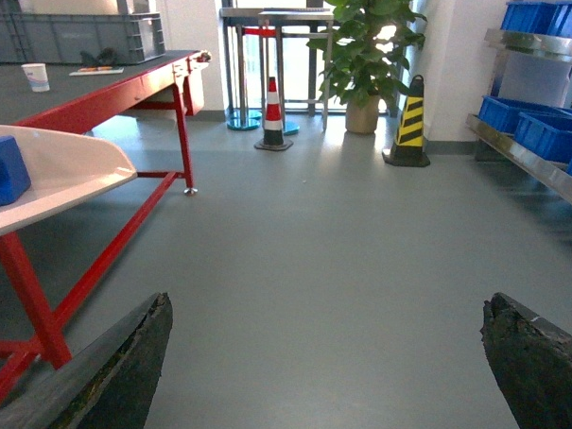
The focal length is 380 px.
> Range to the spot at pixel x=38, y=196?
0.305 m
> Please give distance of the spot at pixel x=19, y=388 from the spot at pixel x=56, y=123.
0.821 m
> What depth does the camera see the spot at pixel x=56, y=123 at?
1.098 m
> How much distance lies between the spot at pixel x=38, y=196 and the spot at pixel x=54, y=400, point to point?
0.292 m
